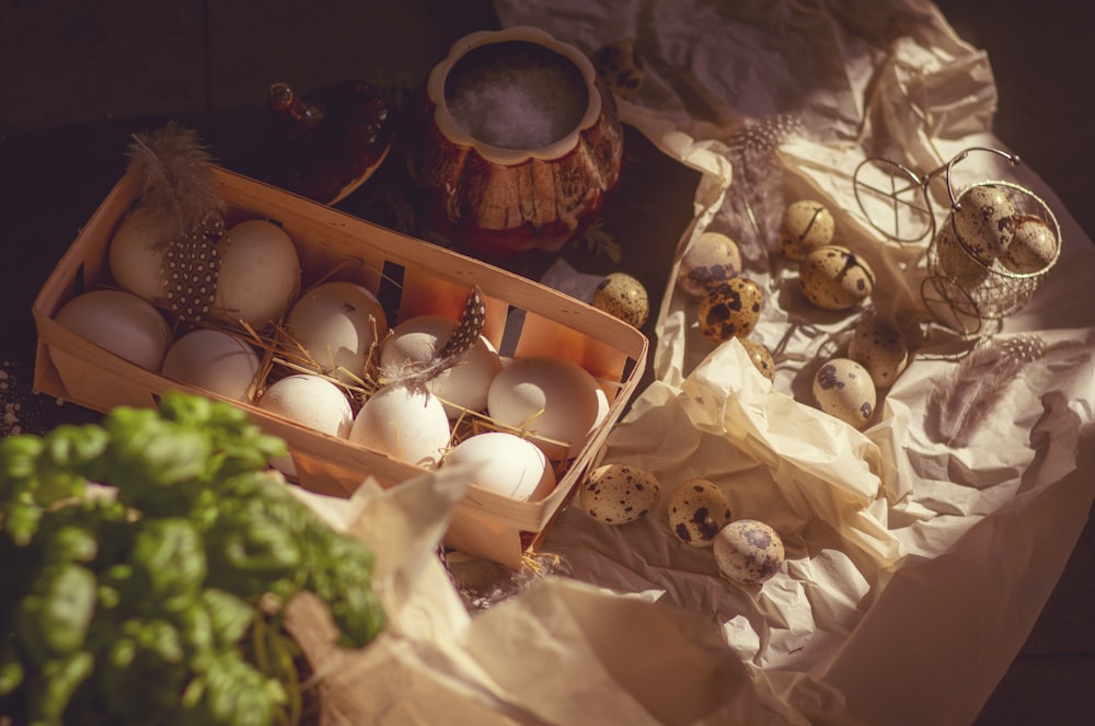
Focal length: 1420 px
Operator: Across, is the speckled feather at (181, 215) bigger than 90 mm? Return a boolean.
Robot: False
Operator: Longest visible extent of the wooden basket? (in mm)
Robot: 263 mm.
Operator: Let me know whether the spotted quail egg at (878, 348) exceeds 60 mm in width. Return a boolean.
Robot: False
Operator: For my lab report, what is the width of the rustic clay pot at (515, 160)? (in mm)
Robot: 110 mm.
Operator: Let me know the depth of the wooden basket. (in mm)
Robot: 664 mm.
